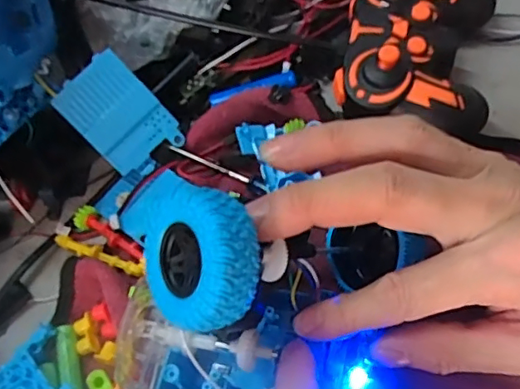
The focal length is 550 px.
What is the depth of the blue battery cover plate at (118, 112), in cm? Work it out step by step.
Opposite edges: (94, 55), (180, 145)
Real size ~ 6.7 cm
Size in pixels = sqrt((180 - 94)**2 + (145 - 55)**2) = 124 px
Depth = focal length * real size / size in pixels = 550 * 6.7 / 124 = 29.7 cm
